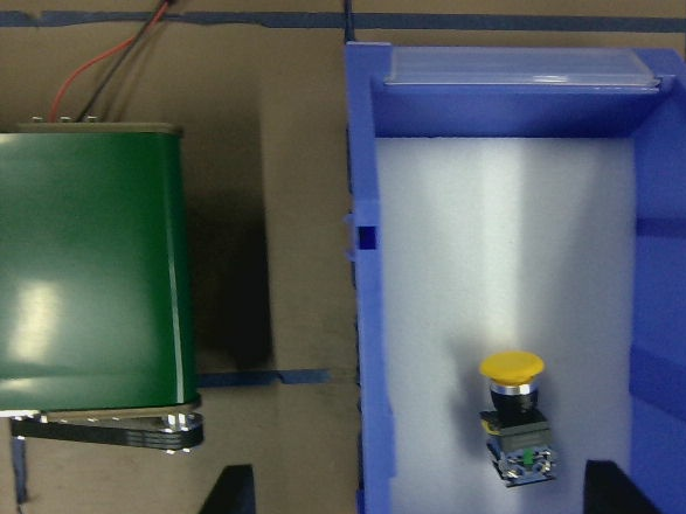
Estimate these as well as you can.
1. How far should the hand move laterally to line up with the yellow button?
right 73 mm
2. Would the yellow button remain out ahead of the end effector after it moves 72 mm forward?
yes
